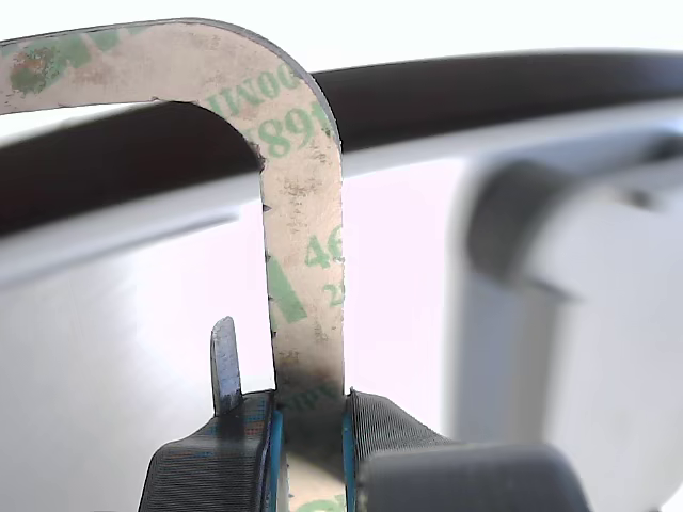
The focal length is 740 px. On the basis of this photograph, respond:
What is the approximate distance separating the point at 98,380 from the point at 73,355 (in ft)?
0.05

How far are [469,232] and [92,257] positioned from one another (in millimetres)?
164

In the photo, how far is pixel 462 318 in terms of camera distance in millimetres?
338

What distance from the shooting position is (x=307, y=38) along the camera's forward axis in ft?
0.84

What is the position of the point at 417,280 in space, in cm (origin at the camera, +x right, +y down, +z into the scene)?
(2.7, 0.3, 31.8)

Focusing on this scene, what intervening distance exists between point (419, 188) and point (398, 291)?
46 millimetres

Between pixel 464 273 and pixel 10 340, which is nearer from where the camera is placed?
pixel 10 340

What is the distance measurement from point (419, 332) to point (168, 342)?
0.12 m

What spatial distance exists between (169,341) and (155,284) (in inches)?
0.95

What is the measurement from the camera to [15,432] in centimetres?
24.3

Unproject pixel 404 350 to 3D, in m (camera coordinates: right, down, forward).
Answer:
(0.023, 0.035, 0.328)

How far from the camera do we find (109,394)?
26.0cm

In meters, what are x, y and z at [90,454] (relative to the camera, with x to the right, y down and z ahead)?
(-0.103, 0.071, 0.262)

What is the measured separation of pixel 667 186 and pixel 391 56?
0.473ft

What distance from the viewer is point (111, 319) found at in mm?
252

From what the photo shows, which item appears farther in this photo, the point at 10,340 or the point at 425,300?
the point at 425,300

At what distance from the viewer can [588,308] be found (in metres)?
0.31

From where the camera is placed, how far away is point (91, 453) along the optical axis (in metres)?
0.26

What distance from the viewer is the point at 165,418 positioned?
0.908 ft

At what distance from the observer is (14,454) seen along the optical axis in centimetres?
24.5
